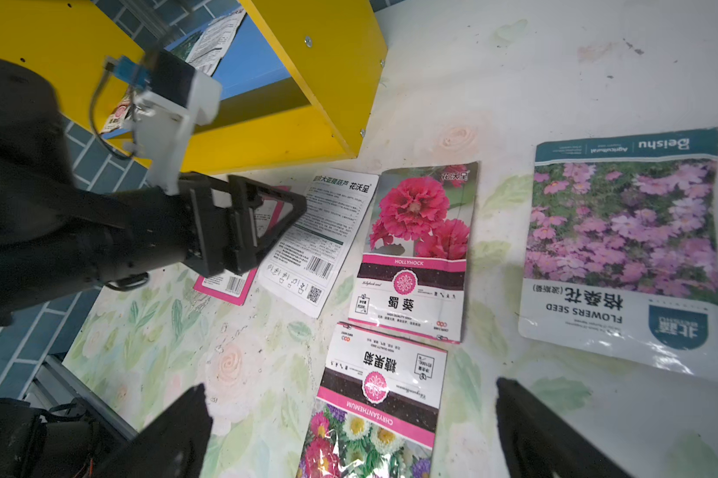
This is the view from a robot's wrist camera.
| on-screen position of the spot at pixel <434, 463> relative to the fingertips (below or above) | below |
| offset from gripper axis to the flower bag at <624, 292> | right: 193 mm; down: 40 mm |
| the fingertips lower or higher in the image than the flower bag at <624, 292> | lower |
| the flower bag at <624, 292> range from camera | 202 mm |
